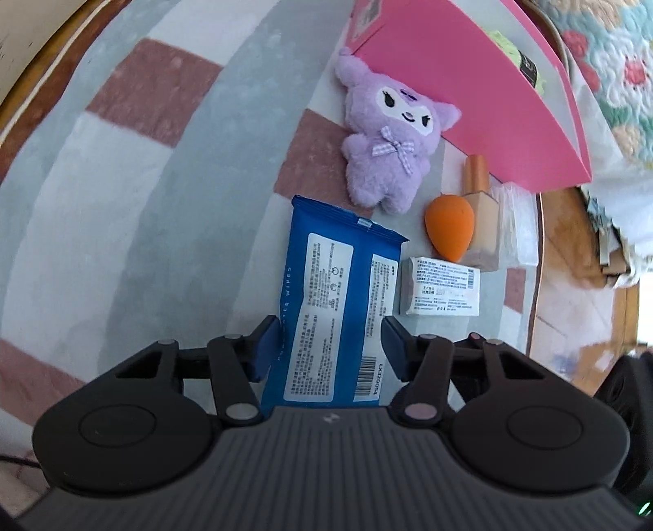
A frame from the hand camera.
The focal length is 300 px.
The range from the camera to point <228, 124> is 16.5 cm.
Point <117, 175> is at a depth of 13.0 cm.
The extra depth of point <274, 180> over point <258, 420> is 12.0 cm.
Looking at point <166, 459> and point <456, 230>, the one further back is point <456, 230>.
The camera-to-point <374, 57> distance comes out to 18.7 cm.
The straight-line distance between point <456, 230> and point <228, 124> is 17.3 cm.
